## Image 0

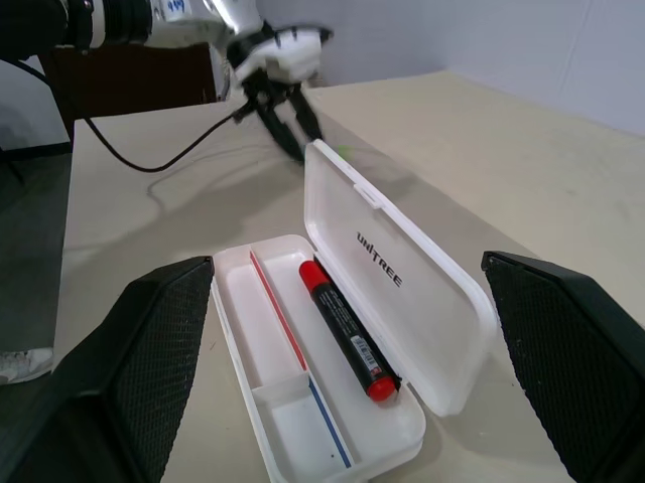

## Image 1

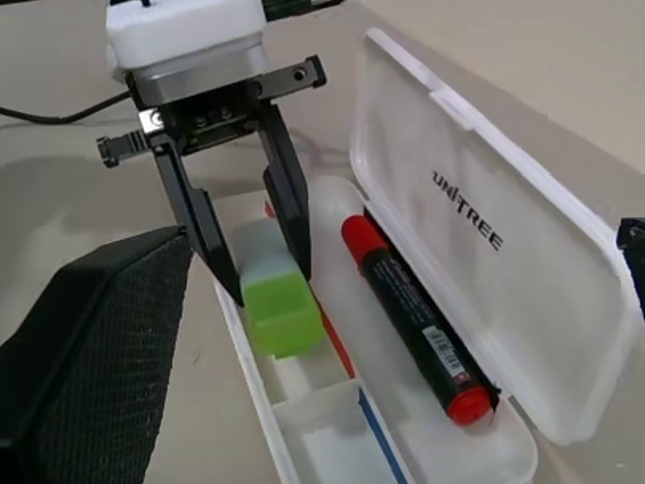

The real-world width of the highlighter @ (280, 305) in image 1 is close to three centimetres.
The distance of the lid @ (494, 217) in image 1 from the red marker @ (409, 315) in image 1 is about five centimetres.
